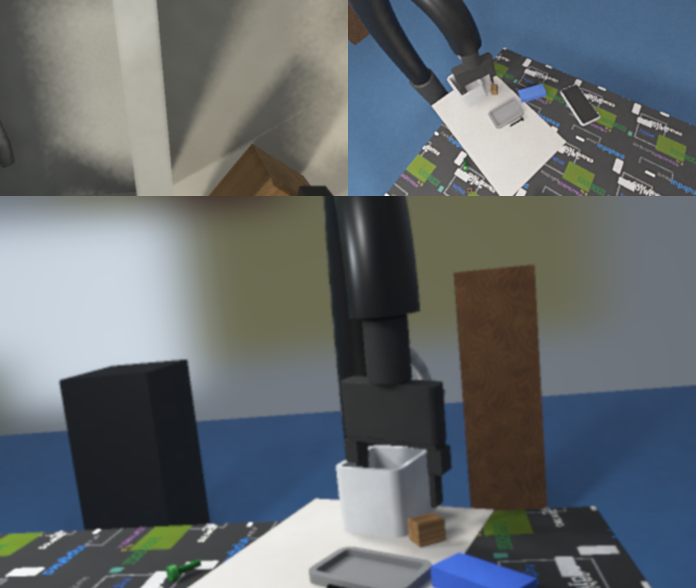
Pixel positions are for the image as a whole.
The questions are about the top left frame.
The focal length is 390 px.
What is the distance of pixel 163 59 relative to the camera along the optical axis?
13.0 centimetres

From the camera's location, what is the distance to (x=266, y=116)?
138 millimetres

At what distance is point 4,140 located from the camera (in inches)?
5.00

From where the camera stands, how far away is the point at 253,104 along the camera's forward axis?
5.39 inches

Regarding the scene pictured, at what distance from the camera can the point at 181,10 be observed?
0.412 feet

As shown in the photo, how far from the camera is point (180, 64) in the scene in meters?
0.131

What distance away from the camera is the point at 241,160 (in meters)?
0.139

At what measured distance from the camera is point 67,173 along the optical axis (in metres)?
0.138

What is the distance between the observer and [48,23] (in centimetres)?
12.1
